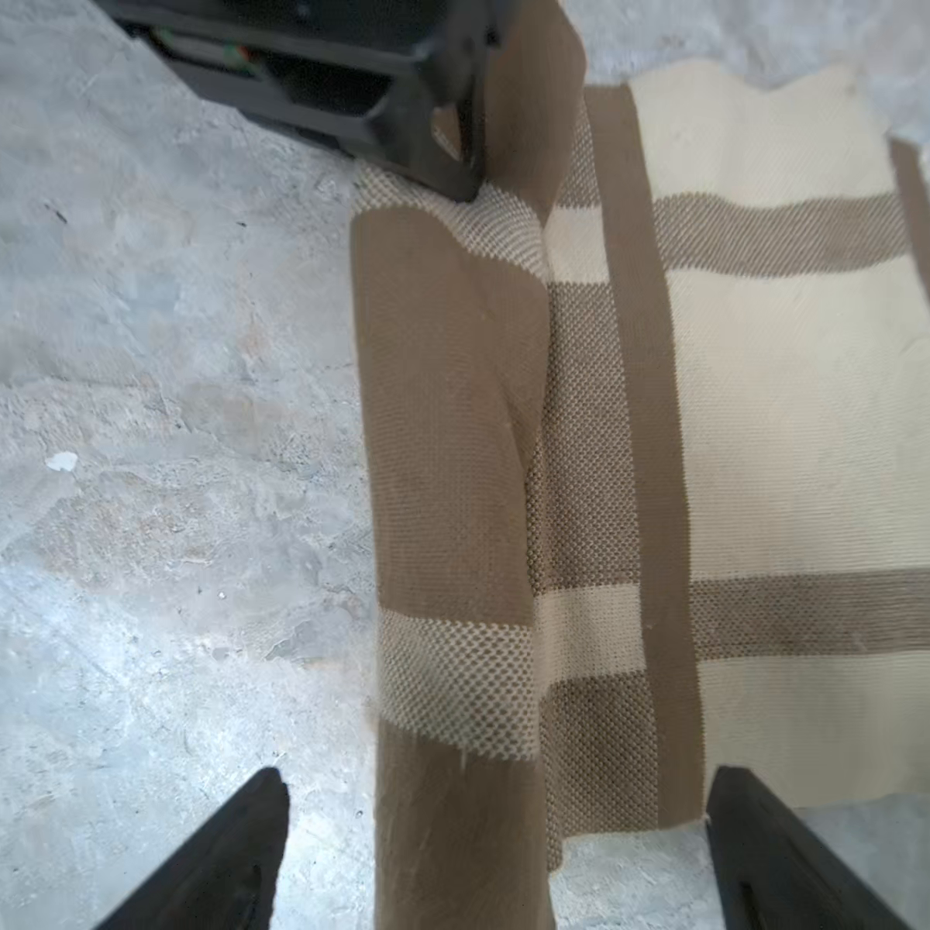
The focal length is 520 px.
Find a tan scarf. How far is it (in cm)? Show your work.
Location: (683, 576)
Opposite edges: (659, 70), (687, 821)
Size in the image = √((687 - 659)² + (821 - 70)²) = 752 px
Actual size ≈ 31.4 cm
Distance from the camera = focal length × actual size / size in the image = 520 × 31.4 / 752 = 21.7 cm
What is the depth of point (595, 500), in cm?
21.7
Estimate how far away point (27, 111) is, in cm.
18.9
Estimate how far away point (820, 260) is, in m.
0.257
